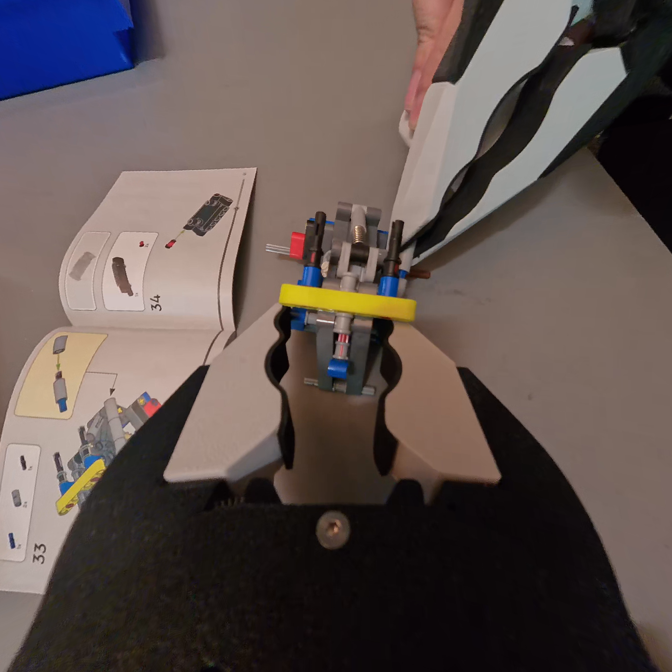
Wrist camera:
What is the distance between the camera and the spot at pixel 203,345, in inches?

6.3 inches

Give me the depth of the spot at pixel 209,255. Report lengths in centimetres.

17.4 centimetres

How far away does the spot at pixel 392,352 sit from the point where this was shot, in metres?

0.101 metres

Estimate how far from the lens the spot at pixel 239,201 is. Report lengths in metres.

0.197 metres

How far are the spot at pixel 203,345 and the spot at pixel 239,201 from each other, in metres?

0.106 metres

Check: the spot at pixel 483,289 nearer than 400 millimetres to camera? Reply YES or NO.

YES

